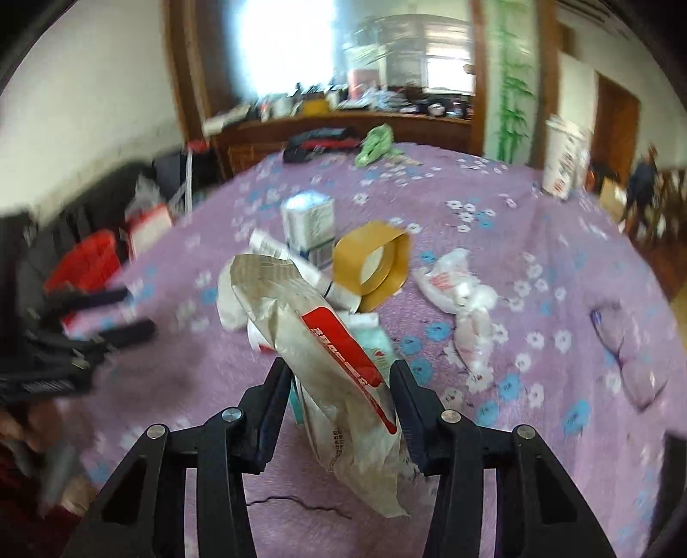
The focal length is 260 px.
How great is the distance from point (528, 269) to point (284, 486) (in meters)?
0.32

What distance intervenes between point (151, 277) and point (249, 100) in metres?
1.26

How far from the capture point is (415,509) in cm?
11.4

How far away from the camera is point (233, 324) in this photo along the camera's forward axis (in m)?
0.21

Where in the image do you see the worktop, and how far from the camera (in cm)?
(537, 223), 31.9 cm

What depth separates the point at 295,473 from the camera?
5.46 inches

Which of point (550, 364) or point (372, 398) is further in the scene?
point (550, 364)

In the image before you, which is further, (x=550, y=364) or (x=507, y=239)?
(x=507, y=239)

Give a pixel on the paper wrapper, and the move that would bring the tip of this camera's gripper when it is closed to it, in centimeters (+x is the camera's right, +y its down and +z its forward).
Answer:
(344, 386), offset (0.1, -0.3, -3.5)

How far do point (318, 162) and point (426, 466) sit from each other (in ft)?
2.02

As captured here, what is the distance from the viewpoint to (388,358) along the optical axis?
0.17 meters

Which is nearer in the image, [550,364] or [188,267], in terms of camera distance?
[550,364]

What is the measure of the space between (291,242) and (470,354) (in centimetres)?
18.5

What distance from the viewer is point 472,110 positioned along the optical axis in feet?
1.96

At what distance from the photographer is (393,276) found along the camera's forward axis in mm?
245

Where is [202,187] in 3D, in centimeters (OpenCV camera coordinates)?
(-69.6, -55.8, 113.1)

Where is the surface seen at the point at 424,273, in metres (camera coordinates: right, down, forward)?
(0.073, -0.020, 0.215)

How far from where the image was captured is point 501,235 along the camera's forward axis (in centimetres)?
30.2

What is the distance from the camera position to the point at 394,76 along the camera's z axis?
5.507 feet
